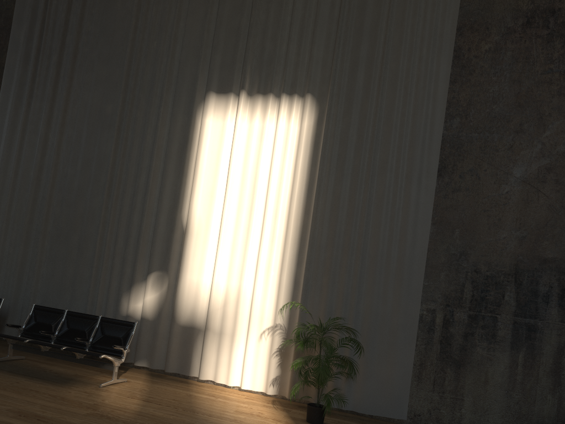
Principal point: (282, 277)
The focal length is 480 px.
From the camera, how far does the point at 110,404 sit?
18.0ft

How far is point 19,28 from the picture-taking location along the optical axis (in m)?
8.74

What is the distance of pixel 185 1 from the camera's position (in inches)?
308

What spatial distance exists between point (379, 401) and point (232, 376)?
2135 mm

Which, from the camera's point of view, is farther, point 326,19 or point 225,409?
point 326,19

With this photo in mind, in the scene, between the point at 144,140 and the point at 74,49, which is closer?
the point at 144,140

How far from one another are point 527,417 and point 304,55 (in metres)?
5.84

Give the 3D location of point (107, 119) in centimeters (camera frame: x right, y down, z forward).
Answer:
(-290, -262, 804)

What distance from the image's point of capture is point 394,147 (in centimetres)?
666

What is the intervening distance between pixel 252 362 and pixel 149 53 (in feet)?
17.2

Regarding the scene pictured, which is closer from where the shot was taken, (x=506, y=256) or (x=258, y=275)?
(x=506, y=256)

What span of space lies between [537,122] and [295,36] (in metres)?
3.60

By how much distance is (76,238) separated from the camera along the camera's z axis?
8077 millimetres

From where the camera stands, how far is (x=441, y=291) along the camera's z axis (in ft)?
21.4

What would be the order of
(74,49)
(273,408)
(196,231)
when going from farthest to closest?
(74,49), (196,231), (273,408)

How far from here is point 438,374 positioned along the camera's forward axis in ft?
21.2

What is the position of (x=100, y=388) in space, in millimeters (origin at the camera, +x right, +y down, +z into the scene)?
(-2313, 1409, 6170)

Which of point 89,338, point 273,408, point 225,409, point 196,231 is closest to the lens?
point 225,409

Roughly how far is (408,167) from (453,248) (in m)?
1.26

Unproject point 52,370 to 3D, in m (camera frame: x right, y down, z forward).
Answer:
(-3.23, 1.30, 6.80)

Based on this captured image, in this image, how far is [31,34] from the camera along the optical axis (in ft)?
28.5

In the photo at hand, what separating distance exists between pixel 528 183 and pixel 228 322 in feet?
14.8

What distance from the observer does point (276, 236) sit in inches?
277
